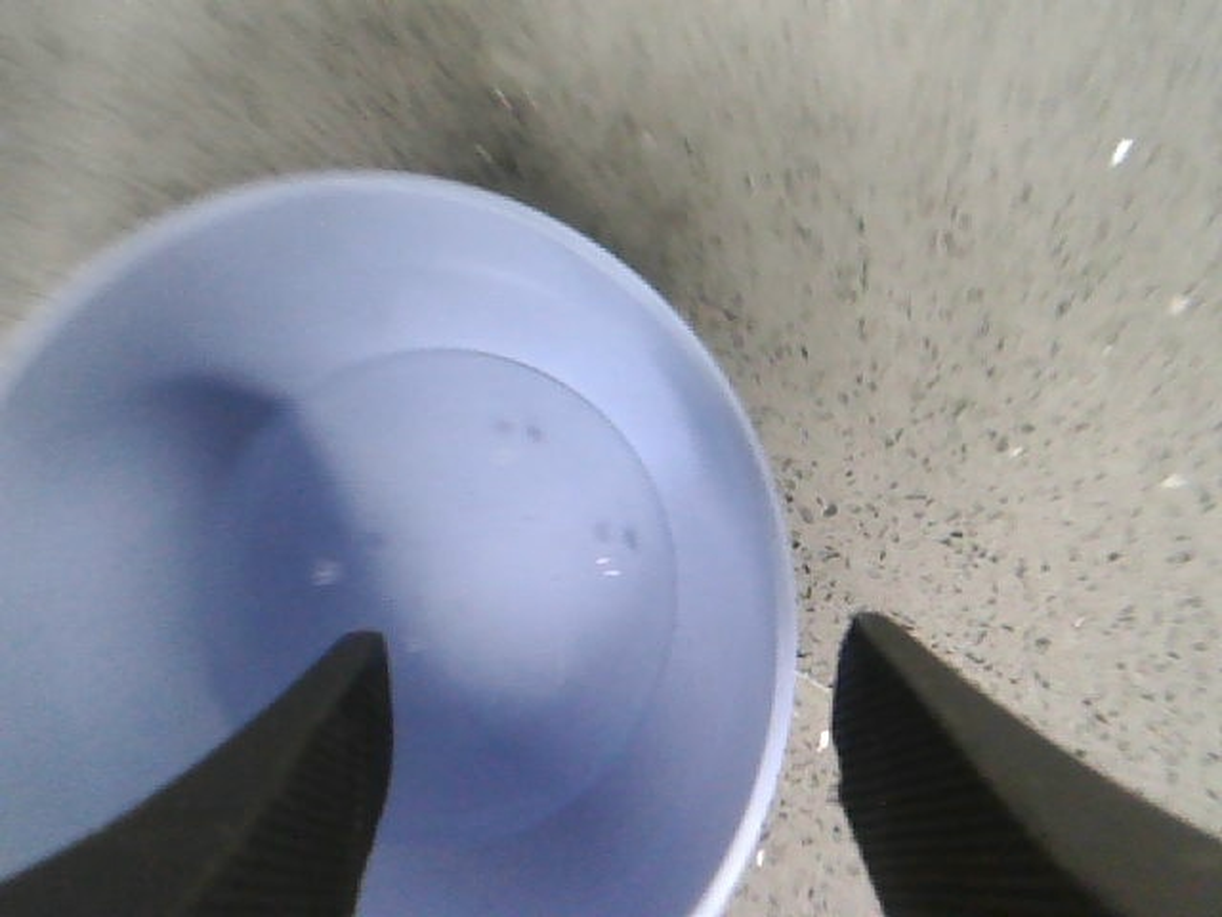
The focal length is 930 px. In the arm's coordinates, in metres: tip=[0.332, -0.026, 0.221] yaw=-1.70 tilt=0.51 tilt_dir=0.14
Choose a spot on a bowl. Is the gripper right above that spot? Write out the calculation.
Bowl: at (333, 405)
Going straight down, the gripper lands at: (673, 640)
Gap right in the picture ≈ -0.079 m
Gap up in the picture ≈ 0.053 m
Picture right, in the arm's axes = (cos(yaw), sin(yaw)) = (cos(-1.70), sin(-1.70)) = (-0.129, -0.992)
Picture up, in the arm's axes = (-sin(yaw), cos(yaw)) = (0.992, -0.129)
Move = gap right * picture right + gap up * picture up = -0.079 * (-0.129, -0.992) + 0.053 * (0.992, -0.129) = (0.063, 0.072) m
Goal = tip + move = (0.332, -0.026) + (0.063, 0.072) = (0.395, 0.046) m
Length of the move = sqrt(0.063^2 + 0.072^2) = 0.096 m
Lined up (within 0.02 m)? 0.096 >= 0.02, so no
